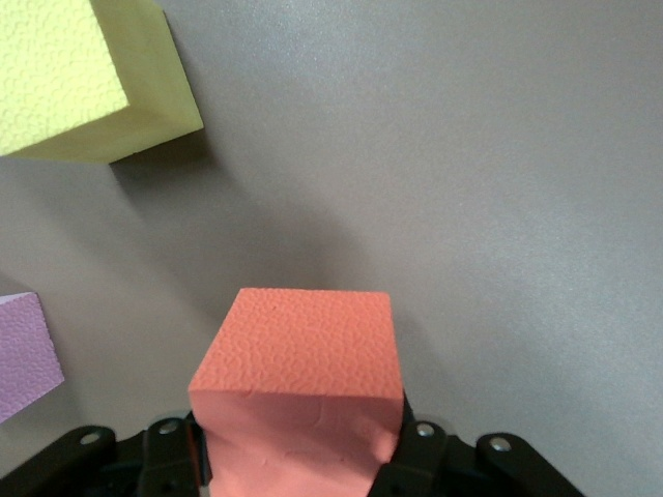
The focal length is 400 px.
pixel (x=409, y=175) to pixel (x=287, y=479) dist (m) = 0.145
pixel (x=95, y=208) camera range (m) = 0.225
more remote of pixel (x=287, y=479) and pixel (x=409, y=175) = pixel (x=409, y=175)
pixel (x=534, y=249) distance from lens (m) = 0.203
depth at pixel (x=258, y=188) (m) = 0.213
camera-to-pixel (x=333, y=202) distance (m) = 0.210
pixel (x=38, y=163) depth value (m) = 0.224
